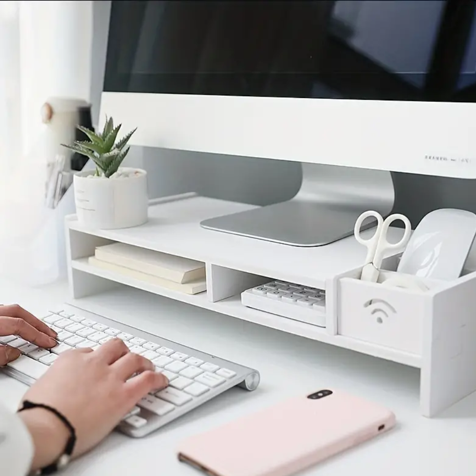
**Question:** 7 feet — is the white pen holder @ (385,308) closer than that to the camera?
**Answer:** yes

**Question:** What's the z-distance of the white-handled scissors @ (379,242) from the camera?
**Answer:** The camera is 4 feet from the white-handled scissors @ (379,242).

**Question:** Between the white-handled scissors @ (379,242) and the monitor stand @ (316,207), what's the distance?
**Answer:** Roughly 1 foot.

